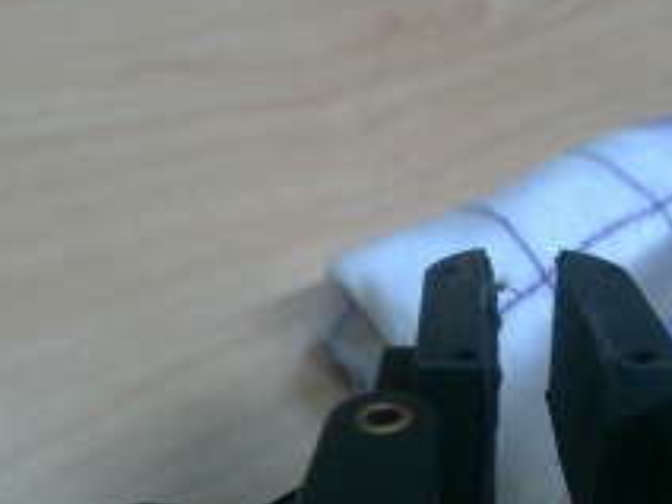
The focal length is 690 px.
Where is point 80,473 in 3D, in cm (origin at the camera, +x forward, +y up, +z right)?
(14.5, -4.4, -5.0)

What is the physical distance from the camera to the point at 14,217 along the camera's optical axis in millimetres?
181

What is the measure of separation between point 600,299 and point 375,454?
0.04m

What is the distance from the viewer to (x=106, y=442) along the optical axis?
15.0cm

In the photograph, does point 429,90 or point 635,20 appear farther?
point 635,20

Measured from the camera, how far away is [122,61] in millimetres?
220

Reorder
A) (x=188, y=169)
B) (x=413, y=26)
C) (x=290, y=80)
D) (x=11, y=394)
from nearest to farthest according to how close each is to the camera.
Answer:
1. (x=11, y=394)
2. (x=188, y=169)
3. (x=290, y=80)
4. (x=413, y=26)

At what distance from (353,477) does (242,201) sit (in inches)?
5.45

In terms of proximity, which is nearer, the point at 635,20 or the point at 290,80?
the point at 290,80

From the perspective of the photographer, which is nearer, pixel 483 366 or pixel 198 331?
pixel 483 366

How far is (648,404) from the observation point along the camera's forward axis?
0.07 m

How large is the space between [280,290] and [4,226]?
0.215 feet

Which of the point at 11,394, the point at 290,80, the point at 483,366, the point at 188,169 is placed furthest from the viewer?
the point at 290,80

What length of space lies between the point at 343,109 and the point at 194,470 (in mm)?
123

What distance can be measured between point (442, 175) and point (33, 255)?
0.368 feet

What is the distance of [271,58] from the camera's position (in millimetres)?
233

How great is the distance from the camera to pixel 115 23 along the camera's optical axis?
0.23 m

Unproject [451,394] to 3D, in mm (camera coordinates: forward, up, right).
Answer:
(75, -16, 13)

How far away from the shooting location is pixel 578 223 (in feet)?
0.55

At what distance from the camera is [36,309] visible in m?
0.17

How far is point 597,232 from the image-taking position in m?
0.17

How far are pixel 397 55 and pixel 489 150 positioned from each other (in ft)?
0.17

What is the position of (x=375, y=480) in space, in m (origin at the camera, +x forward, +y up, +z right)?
(0.062, -0.021, 0.004)
